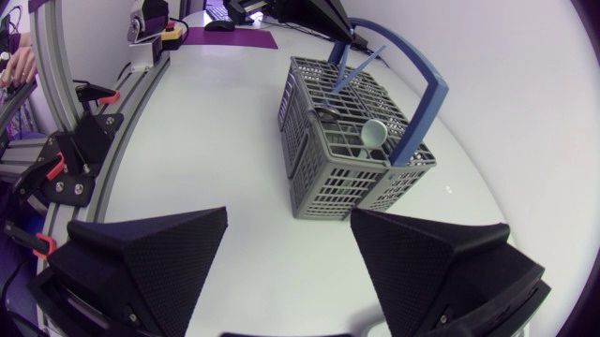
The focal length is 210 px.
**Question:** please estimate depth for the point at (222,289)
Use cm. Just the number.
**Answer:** 17.8

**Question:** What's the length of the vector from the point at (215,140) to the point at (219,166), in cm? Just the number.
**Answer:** 5.1

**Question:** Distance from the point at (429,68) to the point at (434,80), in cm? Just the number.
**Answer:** 1.2

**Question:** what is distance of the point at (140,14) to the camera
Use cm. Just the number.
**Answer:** 25.9

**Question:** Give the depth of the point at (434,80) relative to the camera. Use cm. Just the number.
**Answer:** 13.4

